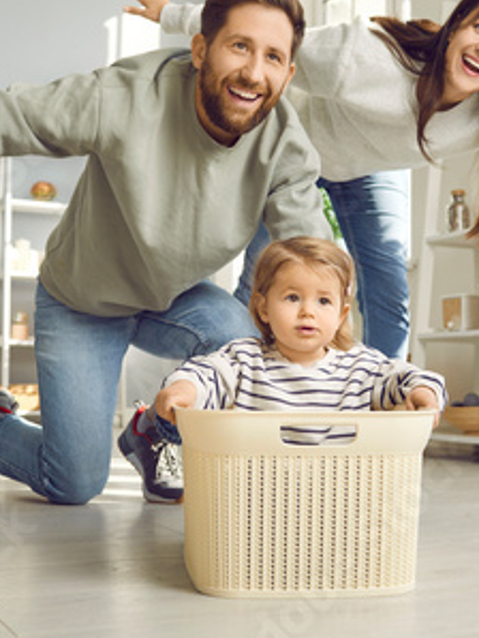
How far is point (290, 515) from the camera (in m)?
1.10
